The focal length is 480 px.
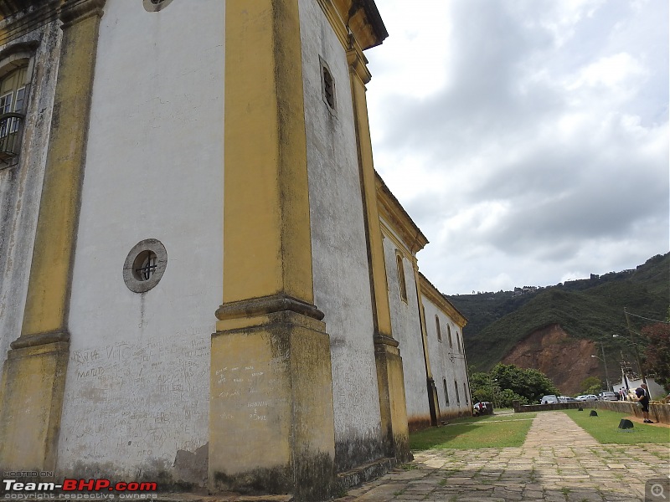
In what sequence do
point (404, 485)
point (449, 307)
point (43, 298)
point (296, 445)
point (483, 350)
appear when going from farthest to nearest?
point (483, 350), point (449, 307), point (43, 298), point (404, 485), point (296, 445)

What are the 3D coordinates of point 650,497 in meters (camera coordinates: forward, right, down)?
(3.96, 2.61, 2.04)

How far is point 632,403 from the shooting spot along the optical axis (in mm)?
16422

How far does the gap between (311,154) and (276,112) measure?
98 cm

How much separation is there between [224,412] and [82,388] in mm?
2487

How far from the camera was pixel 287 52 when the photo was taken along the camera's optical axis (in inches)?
253

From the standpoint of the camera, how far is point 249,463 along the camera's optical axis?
465 cm

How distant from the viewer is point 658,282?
7356cm

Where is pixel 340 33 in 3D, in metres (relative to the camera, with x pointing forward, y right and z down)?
(9.13, 0.10, -4.16)

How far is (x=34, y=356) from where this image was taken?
6.50 metres

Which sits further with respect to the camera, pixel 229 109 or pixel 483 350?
pixel 483 350

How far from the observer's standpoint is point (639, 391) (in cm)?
1459

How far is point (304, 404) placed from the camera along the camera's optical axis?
16.1ft

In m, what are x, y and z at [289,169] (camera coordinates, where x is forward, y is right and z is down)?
(5.81, -0.55, -0.99)

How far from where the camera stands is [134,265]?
20.8 ft

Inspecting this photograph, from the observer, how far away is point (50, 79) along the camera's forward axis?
8422mm

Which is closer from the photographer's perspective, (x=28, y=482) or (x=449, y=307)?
(x=28, y=482)

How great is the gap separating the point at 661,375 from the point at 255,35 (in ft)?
99.8

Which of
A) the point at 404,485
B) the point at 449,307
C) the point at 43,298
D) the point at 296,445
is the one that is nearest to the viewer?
the point at 296,445

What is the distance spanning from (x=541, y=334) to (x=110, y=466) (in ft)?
240

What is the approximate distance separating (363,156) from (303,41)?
2472mm

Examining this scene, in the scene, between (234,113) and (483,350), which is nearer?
(234,113)

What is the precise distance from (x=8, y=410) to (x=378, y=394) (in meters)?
5.15
